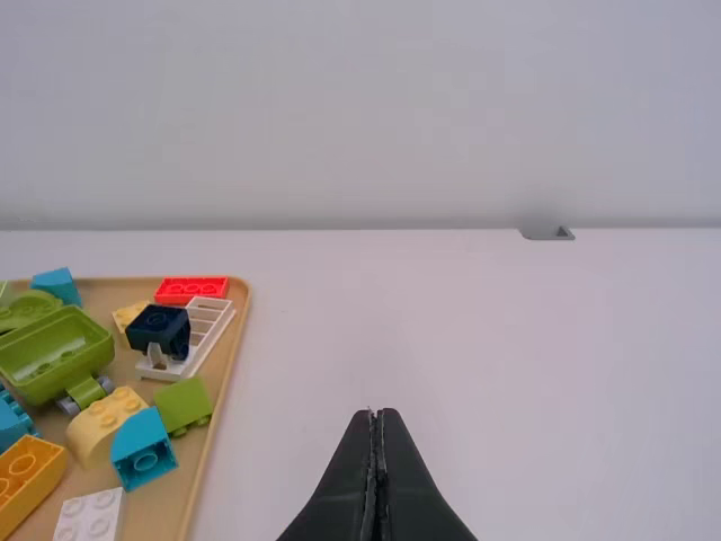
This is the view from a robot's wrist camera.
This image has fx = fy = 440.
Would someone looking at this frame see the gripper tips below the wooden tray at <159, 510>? No.
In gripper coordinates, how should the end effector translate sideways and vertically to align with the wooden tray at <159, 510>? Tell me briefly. It's 4.9 inches to the left and 6.5 inches down.
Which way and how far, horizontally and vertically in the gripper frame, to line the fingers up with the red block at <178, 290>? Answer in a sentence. The gripper should go 7.5 inches to the left and 5.2 inches down.
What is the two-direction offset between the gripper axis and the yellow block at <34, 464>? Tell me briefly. It needs 7.8 inches to the left and 5.5 inches down.
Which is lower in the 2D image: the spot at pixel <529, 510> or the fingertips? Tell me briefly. The spot at pixel <529, 510> is lower in the 2D image.
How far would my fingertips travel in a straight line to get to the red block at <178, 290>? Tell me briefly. The gap is 15.3 inches.
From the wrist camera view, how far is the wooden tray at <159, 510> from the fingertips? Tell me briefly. Close to 9.1 inches.
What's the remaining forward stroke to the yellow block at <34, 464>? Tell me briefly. The yellow block at <34, 464> is 4.4 inches ahead.
